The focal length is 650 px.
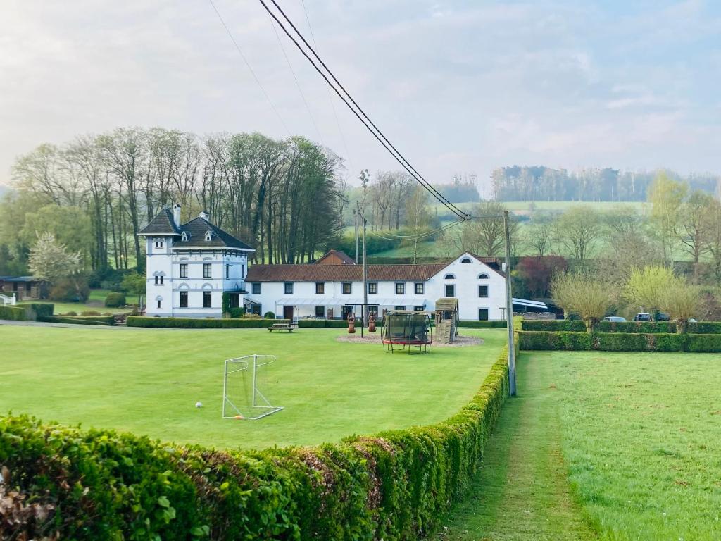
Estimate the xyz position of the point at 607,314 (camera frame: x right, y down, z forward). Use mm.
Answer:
(23678, 4222, 62250)

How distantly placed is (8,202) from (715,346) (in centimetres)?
7302

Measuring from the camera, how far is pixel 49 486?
3.95 metres

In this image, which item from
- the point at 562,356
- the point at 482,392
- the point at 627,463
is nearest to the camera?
the point at 627,463

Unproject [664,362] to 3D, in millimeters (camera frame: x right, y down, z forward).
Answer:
(16975, 5134, 36250)

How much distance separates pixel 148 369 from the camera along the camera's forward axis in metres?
27.6

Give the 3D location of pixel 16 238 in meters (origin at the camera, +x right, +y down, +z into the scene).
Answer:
(-39.43, -3.67, 74.38)

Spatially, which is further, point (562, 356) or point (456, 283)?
point (456, 283)

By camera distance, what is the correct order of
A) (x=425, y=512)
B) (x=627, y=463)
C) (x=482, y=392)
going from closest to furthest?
(x=425, y=512) → (x=627, y=463) → (x=482, y=392)

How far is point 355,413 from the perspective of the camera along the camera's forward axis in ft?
60.5

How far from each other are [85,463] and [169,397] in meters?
17.2

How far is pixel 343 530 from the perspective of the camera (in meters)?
6.82

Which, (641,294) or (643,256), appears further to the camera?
(643,256)

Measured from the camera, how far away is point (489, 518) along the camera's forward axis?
1083cm

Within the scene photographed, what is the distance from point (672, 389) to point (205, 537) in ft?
82.0

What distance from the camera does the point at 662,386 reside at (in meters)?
26.5

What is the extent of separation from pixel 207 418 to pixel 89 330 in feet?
104

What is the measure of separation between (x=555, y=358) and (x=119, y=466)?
36615 mm

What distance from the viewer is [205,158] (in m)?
78.2

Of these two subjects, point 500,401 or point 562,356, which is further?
point 562,356

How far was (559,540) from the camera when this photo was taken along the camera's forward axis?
9.75 m

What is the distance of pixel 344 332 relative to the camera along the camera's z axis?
1923 inches

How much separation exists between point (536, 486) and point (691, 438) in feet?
20.8
